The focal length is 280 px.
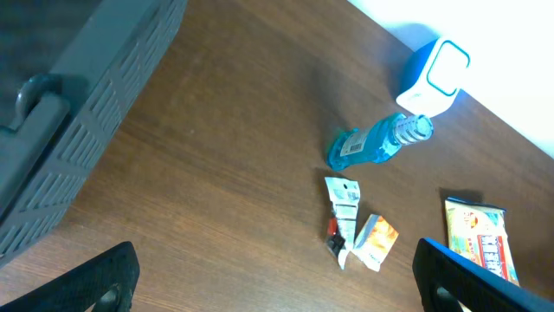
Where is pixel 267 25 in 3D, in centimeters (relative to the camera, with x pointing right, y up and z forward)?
(-1.7, 21.8, 46.6)

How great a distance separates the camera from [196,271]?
0.372 metres

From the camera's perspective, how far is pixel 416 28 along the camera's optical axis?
0.545 m

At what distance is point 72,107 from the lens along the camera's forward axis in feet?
0.527

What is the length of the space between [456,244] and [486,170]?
0.212 meters

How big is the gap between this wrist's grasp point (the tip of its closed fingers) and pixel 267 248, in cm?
33.3

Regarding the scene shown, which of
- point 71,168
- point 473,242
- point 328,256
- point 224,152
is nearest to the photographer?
point 71,168

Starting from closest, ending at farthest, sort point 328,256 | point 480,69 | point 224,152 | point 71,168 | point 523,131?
1. point 71,168
2. point 224,152
3. point 328,256
4. point 480,69
5. point 523,131

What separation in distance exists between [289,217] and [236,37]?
0.292m

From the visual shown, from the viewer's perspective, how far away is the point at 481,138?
633mm

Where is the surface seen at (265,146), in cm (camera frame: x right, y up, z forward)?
(-1.9, 1.6, 43.3)

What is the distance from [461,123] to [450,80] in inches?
6.10

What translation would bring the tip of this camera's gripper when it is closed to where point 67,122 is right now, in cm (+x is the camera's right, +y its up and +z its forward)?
(-12.1, 5.3, 6.6)

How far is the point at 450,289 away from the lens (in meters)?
0.076

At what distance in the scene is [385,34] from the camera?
0.566 metres

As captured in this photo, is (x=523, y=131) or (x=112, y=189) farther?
(x=523, y=131)

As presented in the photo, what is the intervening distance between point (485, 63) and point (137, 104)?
25.26 inches

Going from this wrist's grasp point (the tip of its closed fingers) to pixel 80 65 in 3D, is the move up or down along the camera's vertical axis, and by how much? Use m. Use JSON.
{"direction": "up", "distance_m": 0.086}

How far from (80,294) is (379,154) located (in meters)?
0.345

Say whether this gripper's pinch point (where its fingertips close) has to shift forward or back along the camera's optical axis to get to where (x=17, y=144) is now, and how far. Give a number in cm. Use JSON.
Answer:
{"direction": "forward", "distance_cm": 4.1}

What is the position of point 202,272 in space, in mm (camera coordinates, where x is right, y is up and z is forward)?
(-101, -155, 374)

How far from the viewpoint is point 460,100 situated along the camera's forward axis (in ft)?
2.048

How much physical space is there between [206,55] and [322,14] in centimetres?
23.7

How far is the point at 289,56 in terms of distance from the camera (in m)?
0.473

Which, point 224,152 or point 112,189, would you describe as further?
point 224,152

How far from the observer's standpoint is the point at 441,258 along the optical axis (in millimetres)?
80
